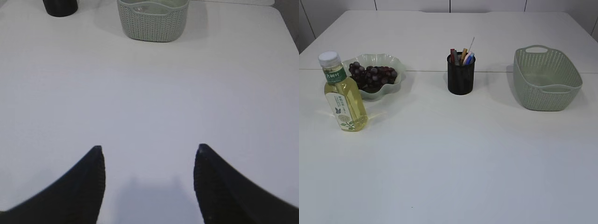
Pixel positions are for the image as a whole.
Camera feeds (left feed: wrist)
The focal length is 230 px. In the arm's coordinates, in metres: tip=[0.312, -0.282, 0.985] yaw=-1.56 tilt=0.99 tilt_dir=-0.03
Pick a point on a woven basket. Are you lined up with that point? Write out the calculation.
Woven basket: pixel (152, 7)
Where the gripper would land if lowered vertically: (136, 210)
Error right in the picture ≈ 0.026 m
Error up in the picture ≈ 0.354 m
Picture right, in the arm's axes = (cos(yaw), sin(yaw)) = (cos(-1.56), sin(-1.56)) = (0.011, -1.000)
Picture up, in the arm's axes = (-sin(yaw), cos(yaw)) = (1.000, 0.011)
Move = error right * picture right + error up * picture up = 0.026 * (0.011, -1.000) + 0.354 * (1.000, 0.011) = (0.354, -0.022) m
New position = tip + move = (0.312, -0.282) + (0.354, -0.022) = (0.666, -0.304) m
Length of the move = sqrt(0.354^2 + (-0.022)^2) = 0.355 m
Lined up (within 0.02 m)? 0.355 >= 0.02, so no
